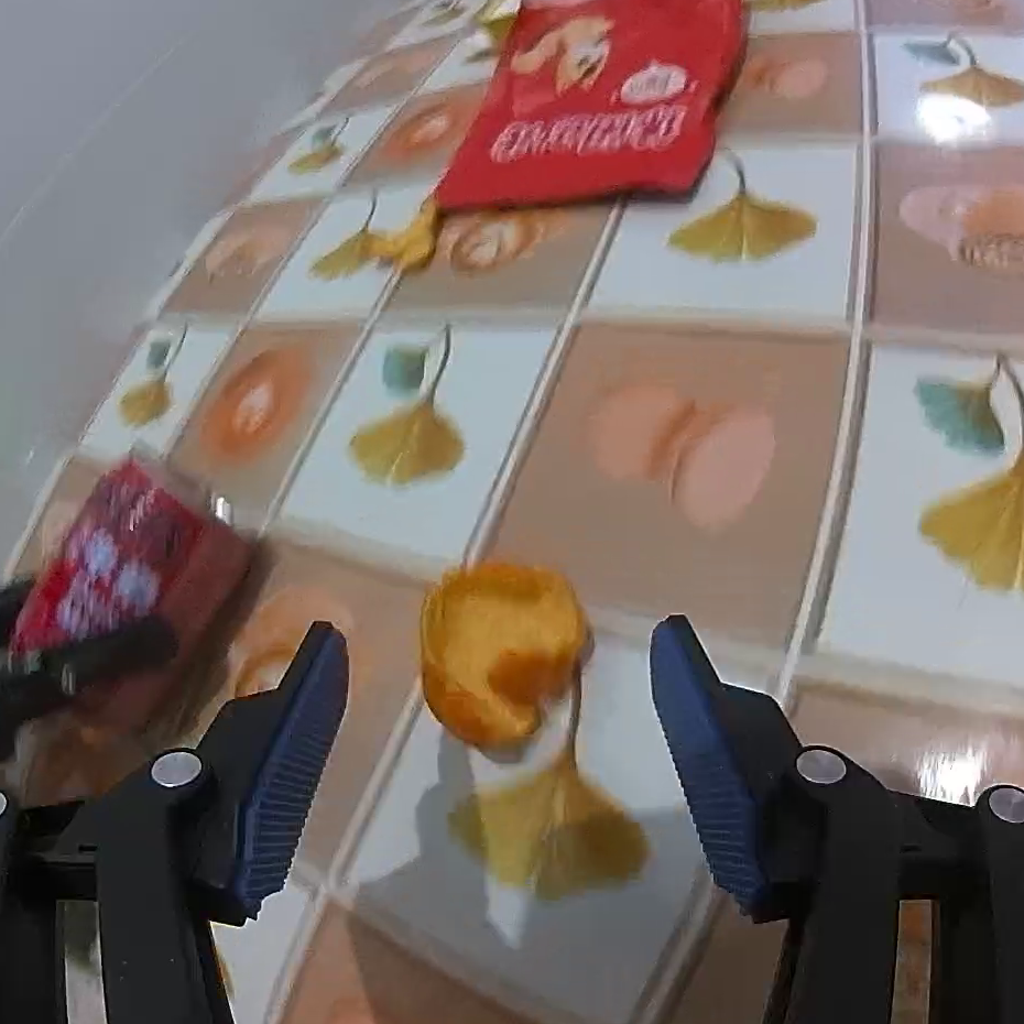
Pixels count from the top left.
Q: What's the grasp width for the orange peel near [502, 630]? Use millimeters. Number only.
A: 38
Q: Out of the orange peel near [502, 630] and the red snack bag near [148, 545], which one is the farther away?
A: red snack bag
